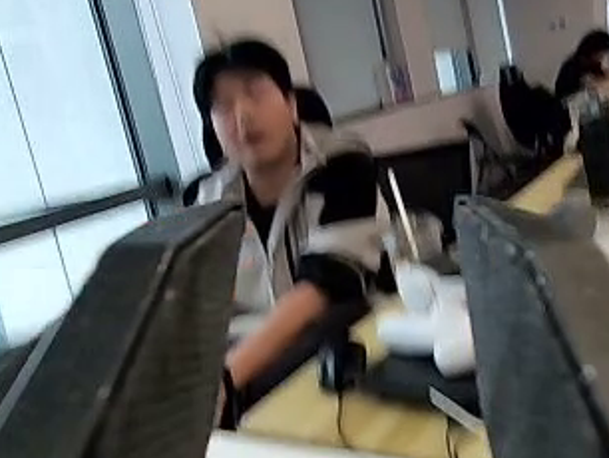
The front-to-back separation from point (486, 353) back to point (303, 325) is 909 mm.
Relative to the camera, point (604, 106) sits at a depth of 1184 mm.
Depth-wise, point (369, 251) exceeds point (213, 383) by 966 mm.
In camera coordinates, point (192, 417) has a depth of 80 mm.
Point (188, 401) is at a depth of 78 mm.
